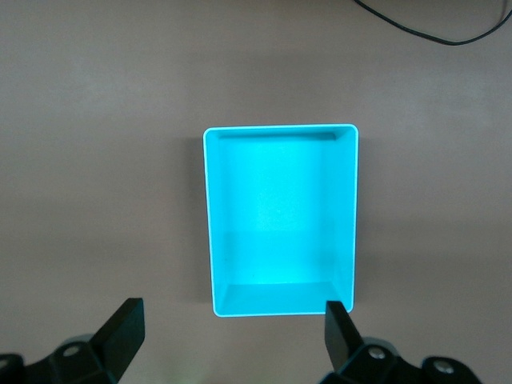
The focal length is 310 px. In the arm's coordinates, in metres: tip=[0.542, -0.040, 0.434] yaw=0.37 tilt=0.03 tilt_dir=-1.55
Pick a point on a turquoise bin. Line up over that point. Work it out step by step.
Turquoise bin: at (282, 182)
Spot straight below the gripper: (252, 190)
Offset right in the image ≈ 0.056 m
Offset up in the image ≈ 0.016 m
Image right, in the arm's axes = (cos(yaw), sin(yaw)) = (cos(0.37), sin(0.37)) = (0.932, 0.362)
Image up, in the arm's axes = (-sin(yaw), cos(yaw)) = (-0.362, 0.932)
Move = offset right · image right + offset up · image up = 0.056 · (0.932, 0.362) + 0.016 · (-0.362, 0.932) = (0.046, 0.035) m
Goal = tip + move = (0.542, -0.040) + (0.046, 0.035) = (0.588, -0.005) m
Distance to move = √(0.046² + 0.035²) = 0.058 m
Lined up already (within 0.02 m)? 0.058 ≥ 0.02, so no
